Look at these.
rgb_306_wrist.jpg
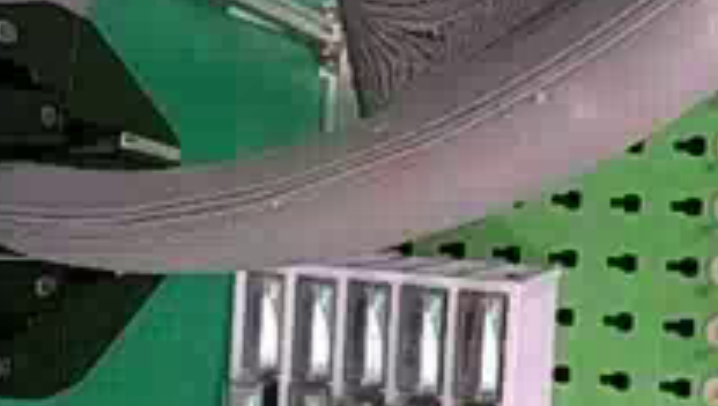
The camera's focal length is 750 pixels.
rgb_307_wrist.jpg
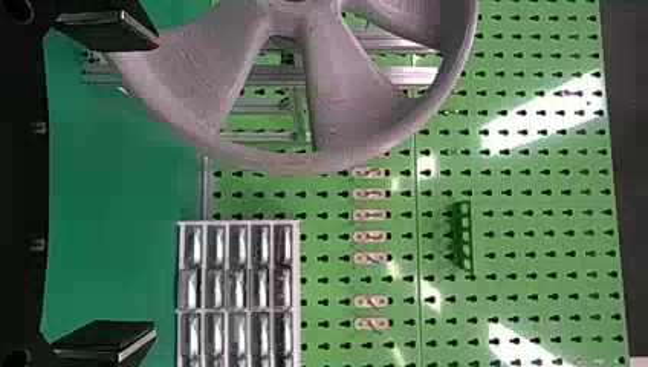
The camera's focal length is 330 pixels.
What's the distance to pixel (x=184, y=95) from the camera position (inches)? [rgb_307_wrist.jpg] 9.6
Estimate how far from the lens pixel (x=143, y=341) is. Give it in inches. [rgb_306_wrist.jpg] 20.1
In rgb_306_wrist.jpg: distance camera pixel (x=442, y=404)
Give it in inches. 19.9
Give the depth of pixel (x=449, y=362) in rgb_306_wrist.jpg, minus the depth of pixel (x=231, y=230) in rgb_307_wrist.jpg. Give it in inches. -4.5
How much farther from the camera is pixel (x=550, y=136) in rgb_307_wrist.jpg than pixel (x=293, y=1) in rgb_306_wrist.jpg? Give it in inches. 6.8
